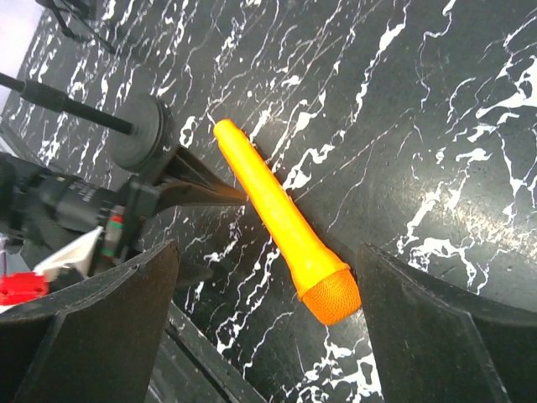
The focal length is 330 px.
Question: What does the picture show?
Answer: A close view from a gripper shows an orange microphone lying on a black surface with white marble veins, with black equipment at the left.

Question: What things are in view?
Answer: An orange toy-like microphone, a dark marbled surface, black gripper fingers, and some black equipment with a bit of red and white on the left.

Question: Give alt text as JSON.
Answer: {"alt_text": "An orange microphone lying on a black marbled surface with white veins, beside black equipment and gripper fingers."}

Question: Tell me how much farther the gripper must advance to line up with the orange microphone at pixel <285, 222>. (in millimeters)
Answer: 96 millimeters

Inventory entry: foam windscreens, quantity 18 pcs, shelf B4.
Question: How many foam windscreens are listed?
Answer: The entry lists 18 pcs of foam windscreens.

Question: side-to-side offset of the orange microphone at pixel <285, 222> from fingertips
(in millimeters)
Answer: right: 16 millimeters

